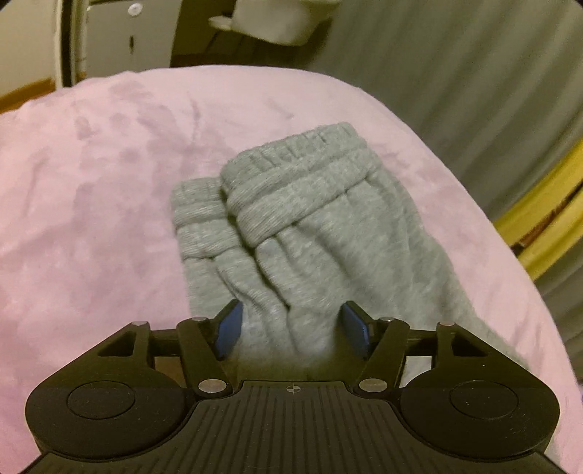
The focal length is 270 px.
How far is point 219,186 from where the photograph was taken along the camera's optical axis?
16.5cm

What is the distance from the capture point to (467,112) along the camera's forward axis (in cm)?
80.9

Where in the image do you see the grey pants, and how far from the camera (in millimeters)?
(313, 233), 151 millimeters

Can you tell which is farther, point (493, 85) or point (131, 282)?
point (493, 85)

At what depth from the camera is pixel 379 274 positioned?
0.508ft

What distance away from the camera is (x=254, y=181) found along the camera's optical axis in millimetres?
146

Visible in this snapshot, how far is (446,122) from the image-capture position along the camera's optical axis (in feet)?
2.93

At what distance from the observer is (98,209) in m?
0.14

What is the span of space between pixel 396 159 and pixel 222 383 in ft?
0.99

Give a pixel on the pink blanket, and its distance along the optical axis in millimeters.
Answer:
[91,204], 138 millimeters

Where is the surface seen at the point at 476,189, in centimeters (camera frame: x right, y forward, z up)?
(71.5, 89.5, 23.1)

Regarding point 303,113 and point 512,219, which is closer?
point 303,113

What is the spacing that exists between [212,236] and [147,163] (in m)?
0.09

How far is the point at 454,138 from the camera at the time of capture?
2.931 feet

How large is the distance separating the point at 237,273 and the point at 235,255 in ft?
0.04

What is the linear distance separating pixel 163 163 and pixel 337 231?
0.13 metres

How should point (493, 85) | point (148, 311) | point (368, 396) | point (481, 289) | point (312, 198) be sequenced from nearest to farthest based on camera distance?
point (368, 396) → point (148, 311) → point (312, 198) → point (481, 289) → point (493, 85)

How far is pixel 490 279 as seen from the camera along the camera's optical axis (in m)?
0.24

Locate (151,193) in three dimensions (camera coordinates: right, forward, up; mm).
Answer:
(-93, 158, 35)
